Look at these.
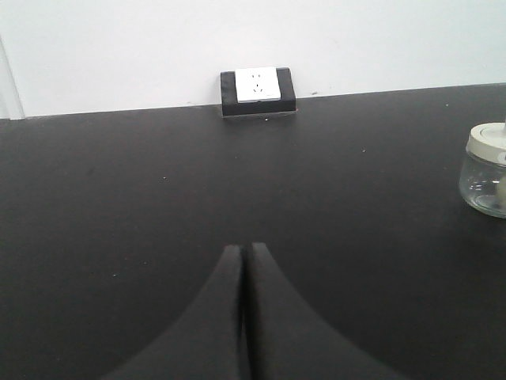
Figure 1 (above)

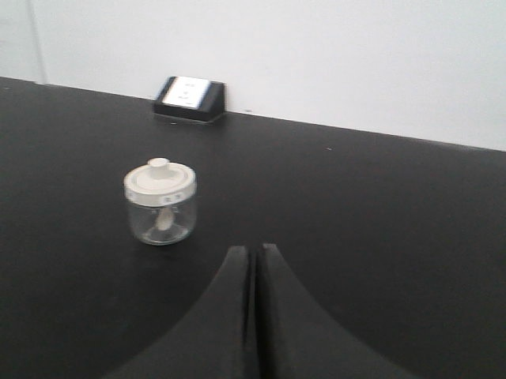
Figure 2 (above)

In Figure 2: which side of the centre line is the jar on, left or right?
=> Left.
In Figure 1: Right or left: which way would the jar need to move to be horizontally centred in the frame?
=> Left.
